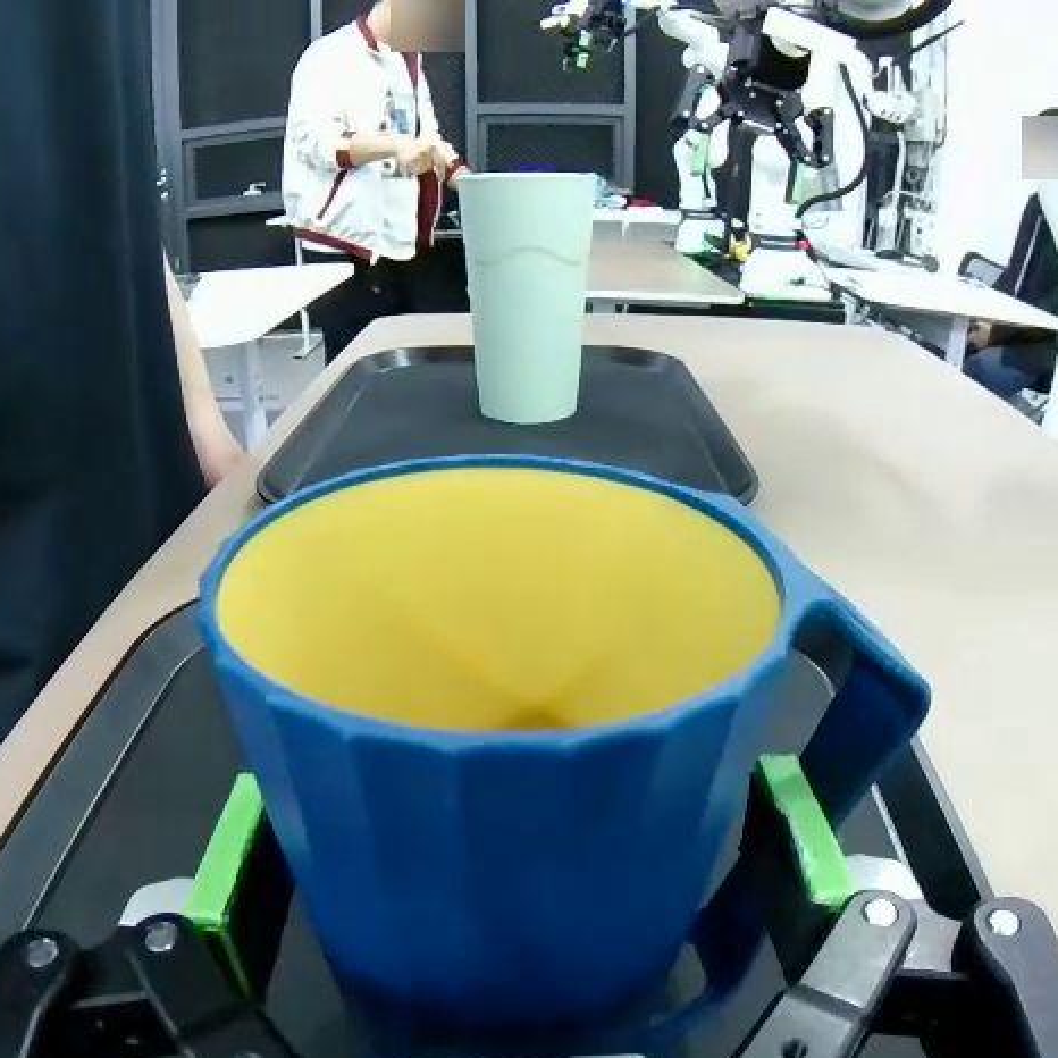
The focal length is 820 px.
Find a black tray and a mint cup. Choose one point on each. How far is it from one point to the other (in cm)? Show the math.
Black tray: at (407, 402), depth ≈ 56.5 cm
Mint cup: at (527, 221), depth ≈ 46.4 cm
Offset in the image plane ≈ 12.5 cm
Depth offset = 56.5 - 46.4 = 10.1 cm
Total distance = √(offset in the image plane² + depth offset²) = √(12.5² + 10.1²) = 16.1 cm
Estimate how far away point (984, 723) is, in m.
0.253
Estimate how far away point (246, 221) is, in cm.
480.7
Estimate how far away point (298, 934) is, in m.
0.182
